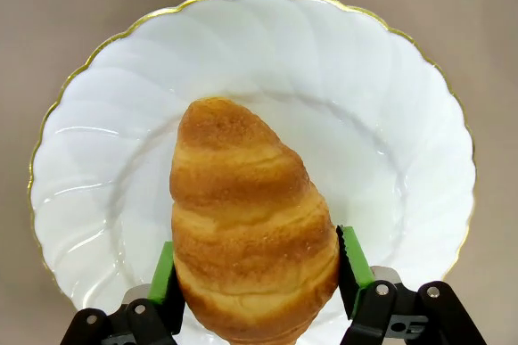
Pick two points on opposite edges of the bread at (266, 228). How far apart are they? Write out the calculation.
Actual size: about 6.4 cm
Opposite edges: (172, 233), (335, 226)
Size in the image = sqrt((335 - 172)^2 + (233 - 226)^2) = 163 px
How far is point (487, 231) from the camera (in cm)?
16.5
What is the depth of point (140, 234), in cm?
14.5
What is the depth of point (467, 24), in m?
0.115
